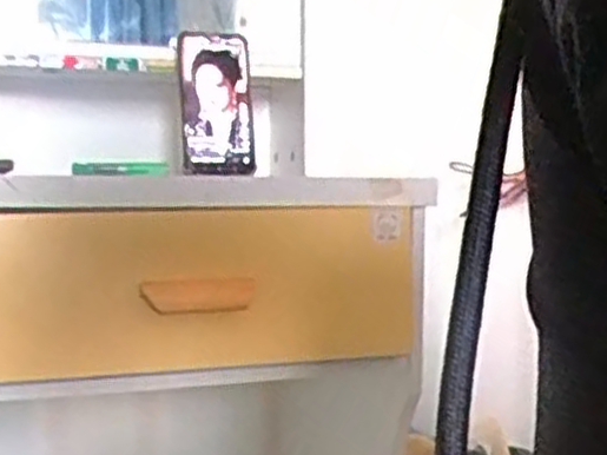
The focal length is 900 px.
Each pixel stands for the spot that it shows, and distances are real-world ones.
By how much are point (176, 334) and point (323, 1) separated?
473mm

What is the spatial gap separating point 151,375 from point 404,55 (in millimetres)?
563

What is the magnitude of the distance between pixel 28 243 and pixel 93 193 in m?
0.062

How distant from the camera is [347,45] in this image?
103.4 cm

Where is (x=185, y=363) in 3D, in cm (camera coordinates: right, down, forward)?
(-9.1, 10.5, 69.3)

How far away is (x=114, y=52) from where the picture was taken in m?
0.936

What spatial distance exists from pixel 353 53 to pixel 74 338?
1.690 ft

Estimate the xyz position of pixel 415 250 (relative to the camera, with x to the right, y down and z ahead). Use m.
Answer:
(0.094, 0.019, 0.764)

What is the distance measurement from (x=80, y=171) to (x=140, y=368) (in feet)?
0.539

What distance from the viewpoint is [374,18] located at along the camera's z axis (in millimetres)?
1063

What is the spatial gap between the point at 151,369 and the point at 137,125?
16.14 inches

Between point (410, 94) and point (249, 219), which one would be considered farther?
point (410, 94)

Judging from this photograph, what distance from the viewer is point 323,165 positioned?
1.006 metres

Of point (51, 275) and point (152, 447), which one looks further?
point (152, 447)

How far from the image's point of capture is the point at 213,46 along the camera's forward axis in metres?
0.939

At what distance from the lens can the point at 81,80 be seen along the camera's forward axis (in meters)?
0.937

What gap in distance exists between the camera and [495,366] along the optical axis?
3.736 feet

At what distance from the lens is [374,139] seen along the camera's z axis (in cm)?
106.2

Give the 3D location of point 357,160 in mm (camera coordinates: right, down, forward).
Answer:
(62, -77, 1043)

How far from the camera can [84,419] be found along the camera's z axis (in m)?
1.063

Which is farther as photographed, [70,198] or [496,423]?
[496,423]
